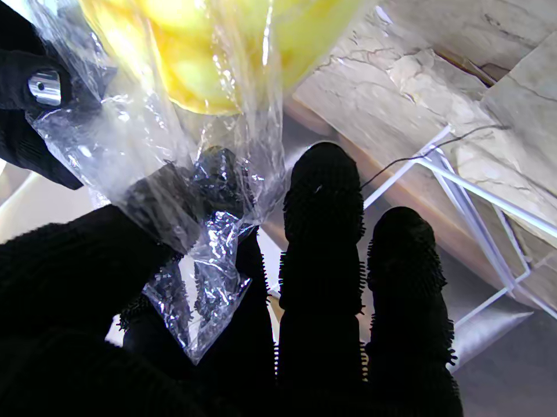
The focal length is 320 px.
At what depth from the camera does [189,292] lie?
9.4 centimetres

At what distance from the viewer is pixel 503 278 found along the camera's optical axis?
339mm

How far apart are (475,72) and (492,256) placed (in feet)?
0.716

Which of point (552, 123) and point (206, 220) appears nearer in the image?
point (206, 220)

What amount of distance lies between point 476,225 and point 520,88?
168mm

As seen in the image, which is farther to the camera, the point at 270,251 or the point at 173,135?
the point at 270,251

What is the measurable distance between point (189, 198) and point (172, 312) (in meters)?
0.035

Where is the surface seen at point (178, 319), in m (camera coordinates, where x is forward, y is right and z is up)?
(0.092, -0.030, -0.034)

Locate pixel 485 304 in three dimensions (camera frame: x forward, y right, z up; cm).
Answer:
(44.7, 27.5, -12.9)

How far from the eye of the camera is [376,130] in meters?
0.368

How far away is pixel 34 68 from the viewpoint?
0.399 feet

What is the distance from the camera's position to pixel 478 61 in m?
0.149

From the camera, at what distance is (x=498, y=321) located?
0.440 m

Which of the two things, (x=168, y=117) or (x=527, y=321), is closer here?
(x=168, y=117)

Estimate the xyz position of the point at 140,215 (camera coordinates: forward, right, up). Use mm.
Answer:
(83, -38, -2)

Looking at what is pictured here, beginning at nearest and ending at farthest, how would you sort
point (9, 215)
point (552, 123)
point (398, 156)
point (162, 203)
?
point (162, 203), point (552, 123), point (398, 156), point (9, 215)

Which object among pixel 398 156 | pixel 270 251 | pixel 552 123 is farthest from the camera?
pixel 270 251

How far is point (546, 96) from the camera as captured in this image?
0.131m

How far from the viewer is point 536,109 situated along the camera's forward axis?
0.451 feet

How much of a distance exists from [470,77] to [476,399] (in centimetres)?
43.6

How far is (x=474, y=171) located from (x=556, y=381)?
1.187 feet

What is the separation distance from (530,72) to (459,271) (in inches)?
15.55

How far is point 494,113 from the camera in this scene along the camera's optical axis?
15.9cm
